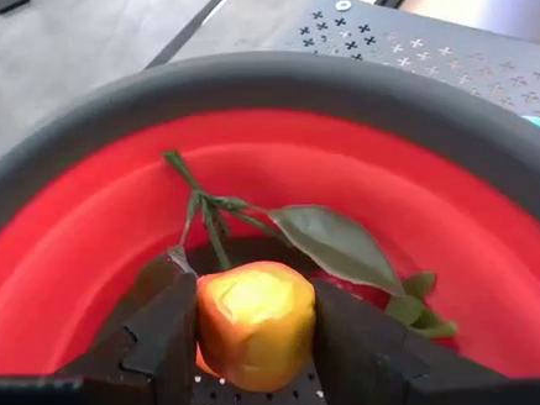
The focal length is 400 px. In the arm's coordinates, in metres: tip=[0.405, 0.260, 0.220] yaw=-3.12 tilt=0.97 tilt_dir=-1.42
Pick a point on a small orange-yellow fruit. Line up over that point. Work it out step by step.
Small orange-yellow fruit: at (257, 325)
Spot straight below the gripper: (252, 293)
Error right in the picture ≈ 0.003 m
Error up in the picture ≈ -0.015 m
Picture right, in the arm's axes = (cos(yaw), sin(yaw)) = (cos(-3.12), sin(-3.12)) = (-1.000, -0.022)
Picture up, in the arm's axes = (-sin(yaw), cos(yaw)) = (0.022, -1.000)
Move = error right × picture right + error up × picture up = 0.003 × (-1.000, -0.022) + (-0.015) × (0.022, -1.000) = (-0.003, 0.015) m
New position = tip + move = (0.405, 0.260) + (-0.003, 0.015) = (0.402, 0.275) m
Distance to move = √((-0.003)² + 0.015²) = 0.015 m
Lined up before moving (within 0.02 m)? 0.015 < 0.02, so yes
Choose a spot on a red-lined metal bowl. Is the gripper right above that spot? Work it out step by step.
Red-lined metal bowl: at (187, 89)
Spot straight below the gripper: (252, 293)
Error right in the picture ≈ -0.015 m
Error up in the picture ≈ 0.063 m
Picture right, in the arm's axes = (cos(yaw), sin(yaw)) = (cos(-3.12), sin(-3.12)) = (-1.000, -0.022)
Picture up, in the arm's axes = (-sin(yaw), cos(yaw)) = (0.022, -1.000)
Move = error right × picture right + error up × picture up = -0.015 × (-1.000, -0.022) + 0.063 × (0.022, -1.000) = (0.016, -0.063) m
New position = tip + move = (0.405, 0.260) + (0.016, -0.063) = (0.421, 0.197) m
Distance to move = √(0.016² + (-0.063)²) = 0.065 m
Lined up (within 0.02 m)? 0.065 ≥ 0.02, so no
